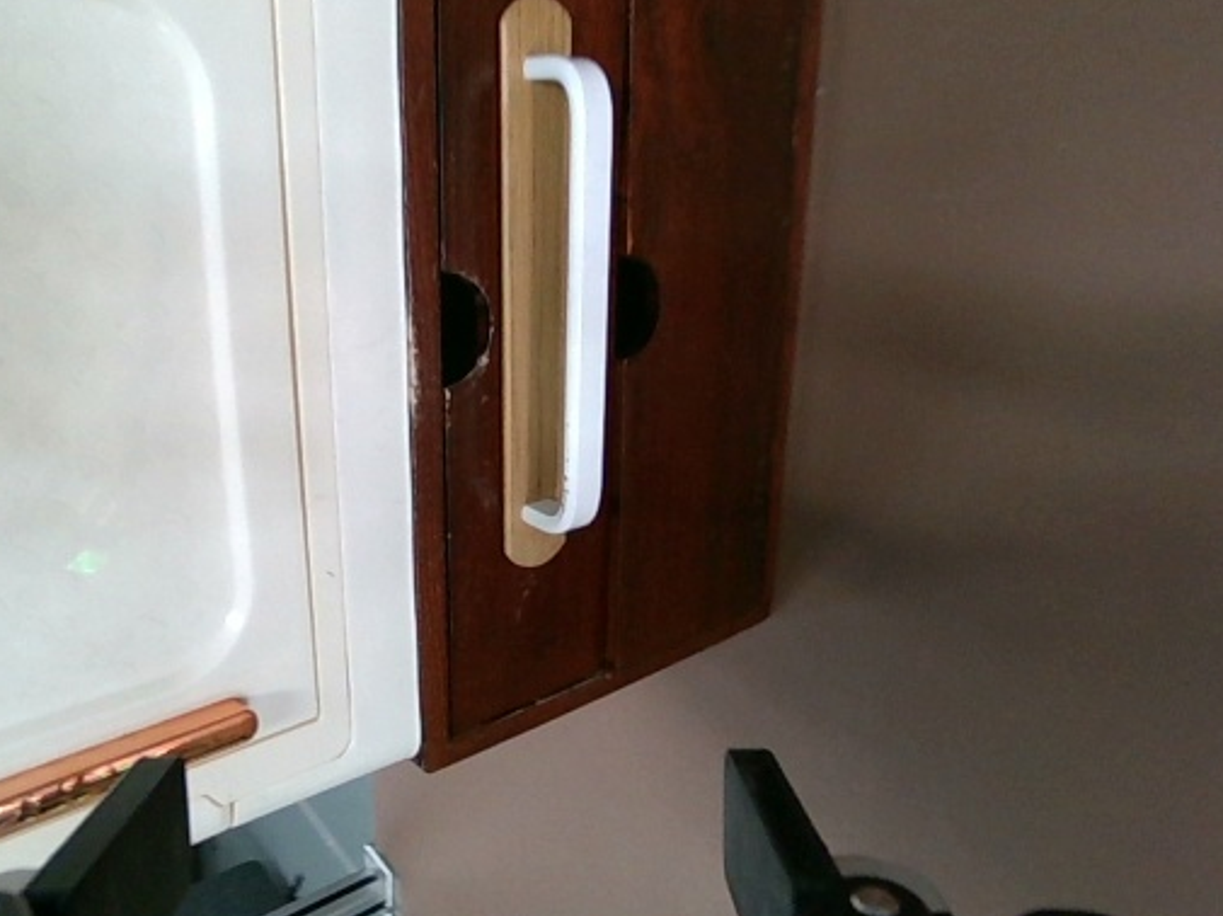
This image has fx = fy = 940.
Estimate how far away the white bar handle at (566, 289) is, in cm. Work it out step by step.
Physical span ≈ 16.2 cm
Edges: (564, 532), (569, 59)
Span in pixels = √((569 - 564)² + (532 - 59)²) = 473 px
Distance = focal length × physical span / span in pixels = 940 × 16.2 / 473 = 32.2 cm
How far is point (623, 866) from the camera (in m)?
0.63
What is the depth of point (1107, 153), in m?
0.32
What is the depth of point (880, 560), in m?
0.42
